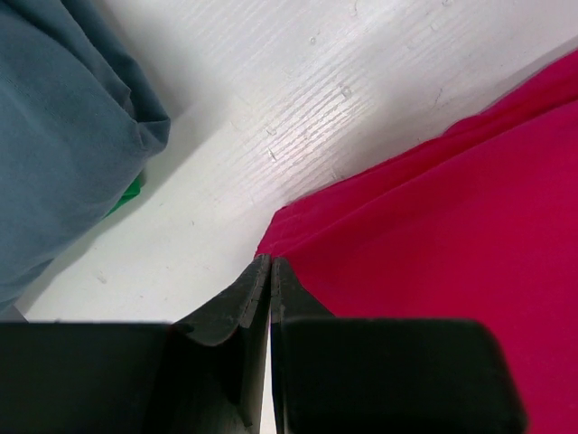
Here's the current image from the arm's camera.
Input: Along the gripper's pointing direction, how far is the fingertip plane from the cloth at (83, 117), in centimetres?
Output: About 3.4 cm
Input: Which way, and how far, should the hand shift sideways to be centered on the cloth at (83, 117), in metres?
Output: 0.072 m left
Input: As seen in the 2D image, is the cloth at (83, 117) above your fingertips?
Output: Yes
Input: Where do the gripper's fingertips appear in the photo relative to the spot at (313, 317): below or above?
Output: Above
